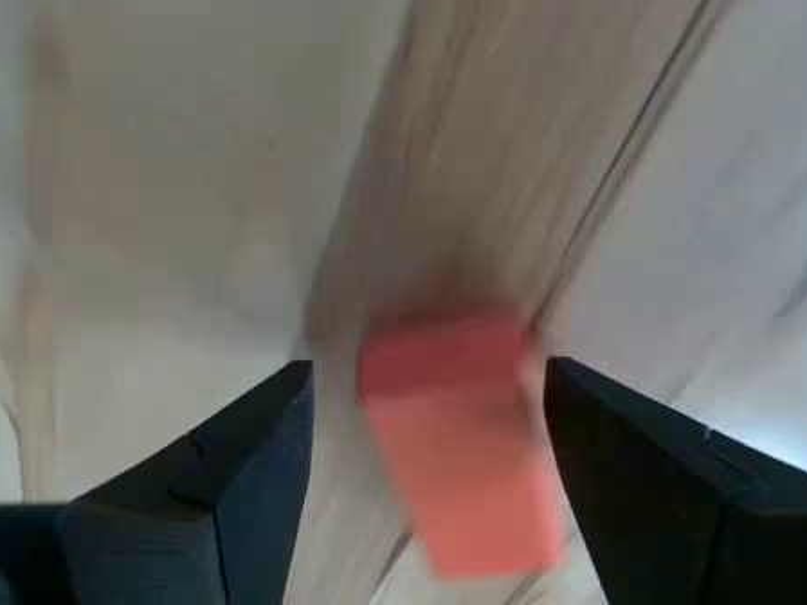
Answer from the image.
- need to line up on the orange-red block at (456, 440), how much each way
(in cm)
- right 0.3 cm, down 0.8 cm
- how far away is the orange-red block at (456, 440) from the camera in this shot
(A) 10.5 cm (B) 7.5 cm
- A
